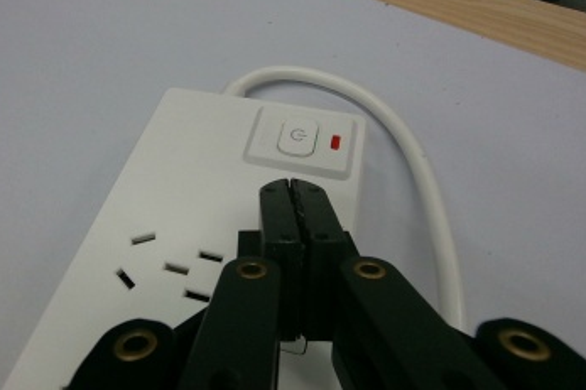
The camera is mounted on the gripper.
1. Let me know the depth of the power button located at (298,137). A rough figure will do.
5 inches.
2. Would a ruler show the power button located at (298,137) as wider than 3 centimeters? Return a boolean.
False
